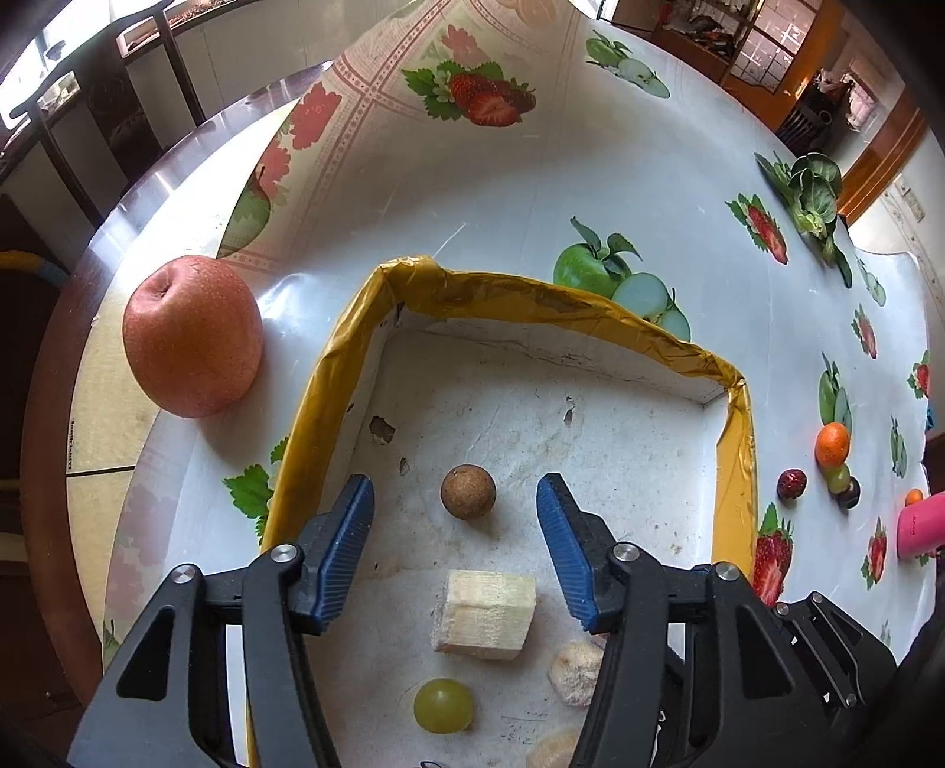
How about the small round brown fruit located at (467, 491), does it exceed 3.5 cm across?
no

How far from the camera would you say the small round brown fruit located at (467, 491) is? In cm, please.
approx. 12.9 cm

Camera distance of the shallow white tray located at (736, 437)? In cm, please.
approx. 13.9 cm

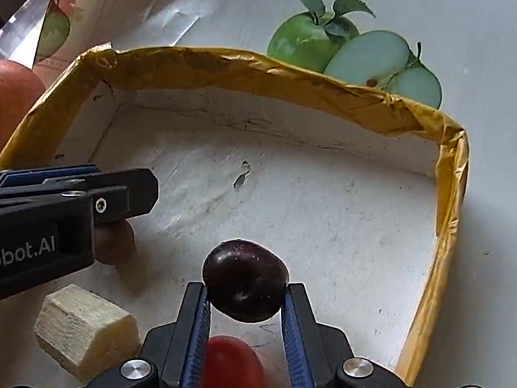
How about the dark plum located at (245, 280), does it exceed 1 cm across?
yes

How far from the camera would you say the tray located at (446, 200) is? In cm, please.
approx. 11.5 cm

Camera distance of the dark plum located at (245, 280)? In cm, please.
approx. 11.6 cm

